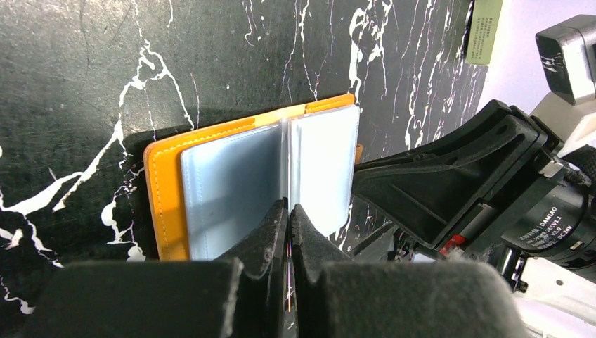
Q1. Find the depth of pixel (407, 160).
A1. 23.0cm

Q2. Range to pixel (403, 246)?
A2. 44.9cm

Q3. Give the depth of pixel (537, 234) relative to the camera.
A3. 19.2cm

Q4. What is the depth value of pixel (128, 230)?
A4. 12.4cm

